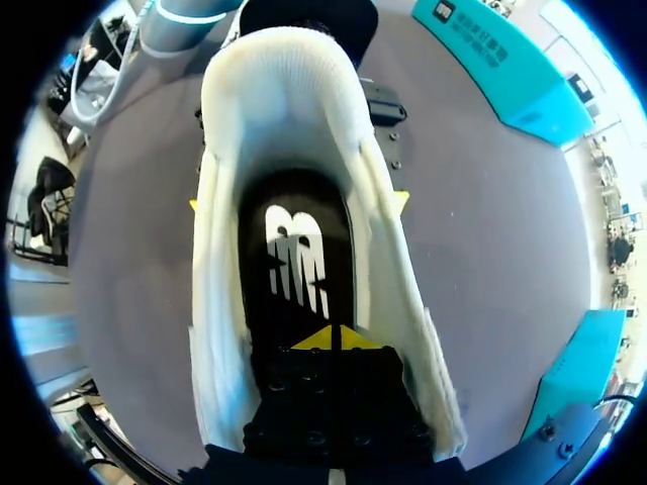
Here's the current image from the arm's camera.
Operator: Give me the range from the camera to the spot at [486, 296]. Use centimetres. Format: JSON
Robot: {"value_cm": 16.3}
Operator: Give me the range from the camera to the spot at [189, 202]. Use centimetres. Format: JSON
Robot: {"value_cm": 13.7}
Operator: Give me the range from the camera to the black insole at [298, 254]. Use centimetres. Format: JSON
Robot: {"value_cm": 10.4}
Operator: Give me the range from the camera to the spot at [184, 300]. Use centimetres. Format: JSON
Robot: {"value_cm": 12.8}
